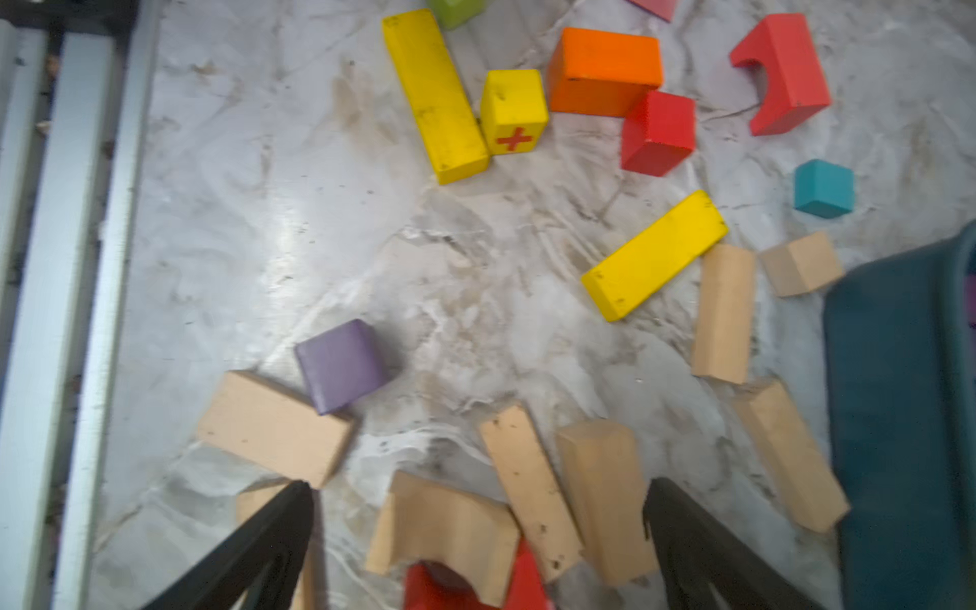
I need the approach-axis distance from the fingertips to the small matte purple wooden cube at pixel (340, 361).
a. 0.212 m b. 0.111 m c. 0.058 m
c. 0.058 m

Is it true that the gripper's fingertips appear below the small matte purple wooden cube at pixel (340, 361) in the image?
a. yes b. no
a. yes

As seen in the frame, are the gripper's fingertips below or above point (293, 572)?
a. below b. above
b. above

